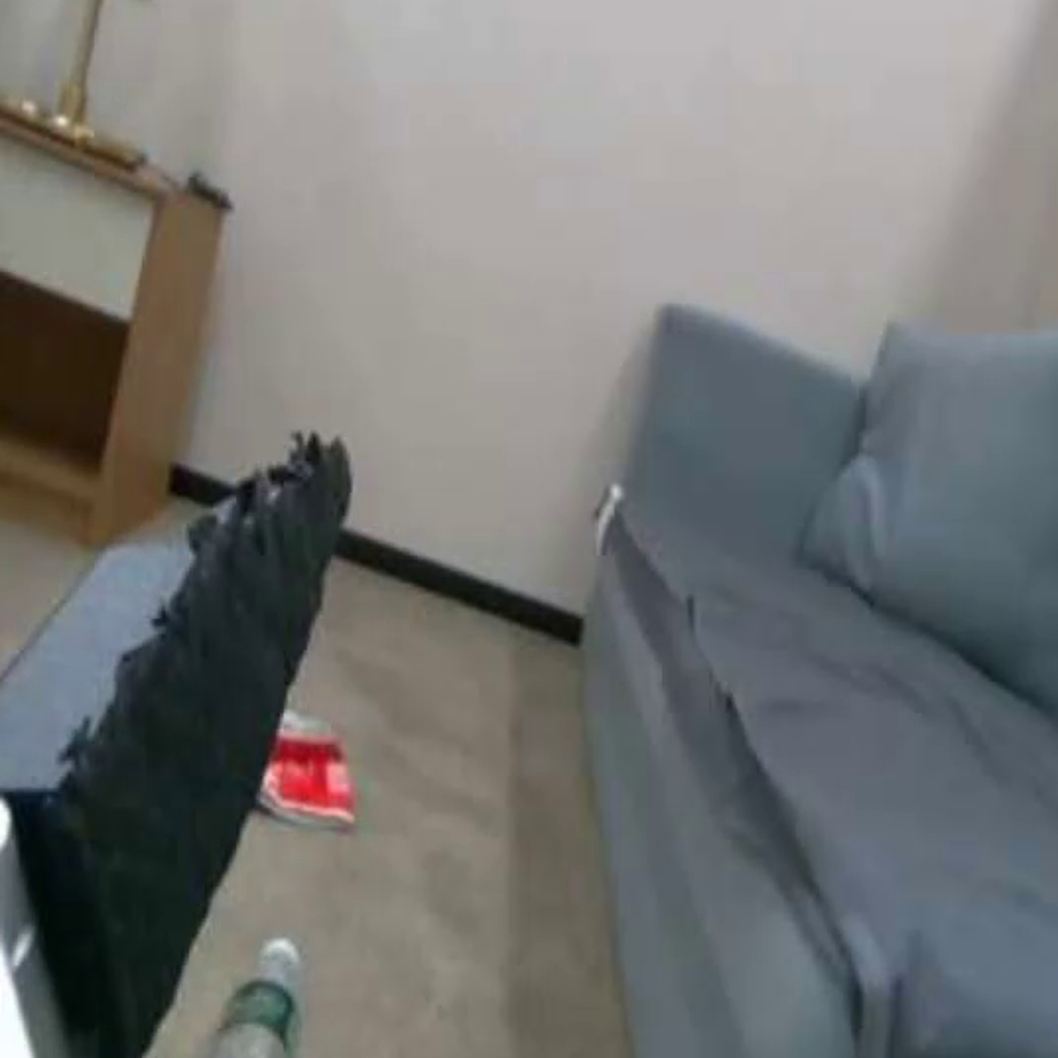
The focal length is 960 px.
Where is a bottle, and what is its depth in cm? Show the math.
Position in the image: (249, 1049)
Edges: (214, 1038), (295, 1054)
Size in the image = sqrt((295 - 214)**2 + (1054 - 1038)**2) = 83 px
Real size ~ 5.7 cm
Distance = focal length * real size / size in the image = 960 * 5.7 / 83 = 65.9 cm
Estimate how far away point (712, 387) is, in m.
1.867
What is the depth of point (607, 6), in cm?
191.2
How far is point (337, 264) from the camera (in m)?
1.881
